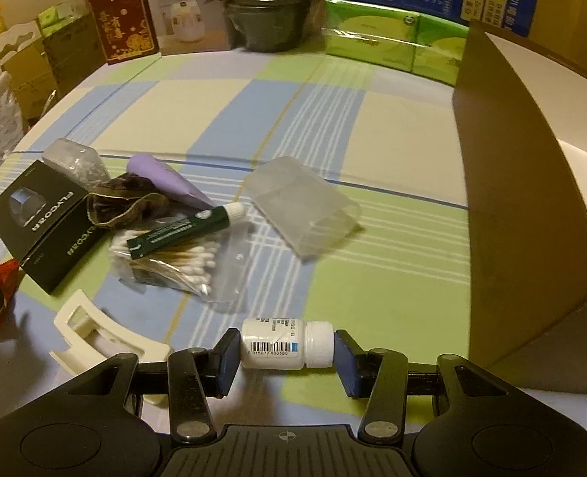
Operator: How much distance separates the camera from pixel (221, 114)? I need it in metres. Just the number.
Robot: 0.334
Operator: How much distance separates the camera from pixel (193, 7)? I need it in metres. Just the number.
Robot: 0.399
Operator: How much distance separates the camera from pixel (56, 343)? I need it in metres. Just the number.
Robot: 0.175
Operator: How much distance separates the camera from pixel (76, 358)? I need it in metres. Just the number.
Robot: 0.142
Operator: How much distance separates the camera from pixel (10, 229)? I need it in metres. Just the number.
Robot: 0.186
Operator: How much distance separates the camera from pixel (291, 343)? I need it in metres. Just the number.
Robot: 0.137
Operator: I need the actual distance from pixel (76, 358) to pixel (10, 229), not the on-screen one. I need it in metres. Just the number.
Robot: 0.140
